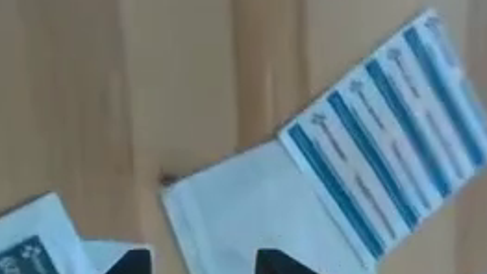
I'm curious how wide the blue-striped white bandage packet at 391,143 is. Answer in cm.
6.3 cm.
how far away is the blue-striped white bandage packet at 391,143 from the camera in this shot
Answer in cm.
19.6 cm.
